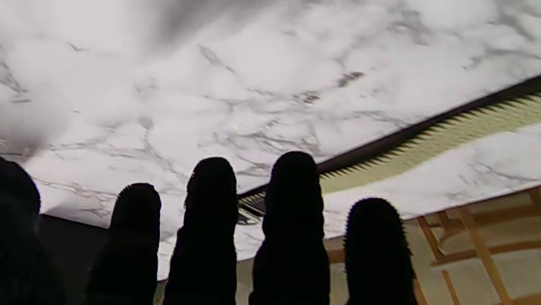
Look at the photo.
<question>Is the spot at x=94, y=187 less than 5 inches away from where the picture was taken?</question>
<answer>no</answer>
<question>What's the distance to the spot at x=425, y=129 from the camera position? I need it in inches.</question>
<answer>11.7 inches</answer>
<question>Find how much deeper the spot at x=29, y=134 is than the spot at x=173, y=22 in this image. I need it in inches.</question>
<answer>2.3 inches</answer>
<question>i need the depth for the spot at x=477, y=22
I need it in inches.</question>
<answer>8.2 inches</answer>
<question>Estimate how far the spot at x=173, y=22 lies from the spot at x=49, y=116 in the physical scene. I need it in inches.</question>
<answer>4.2 inches</answer>
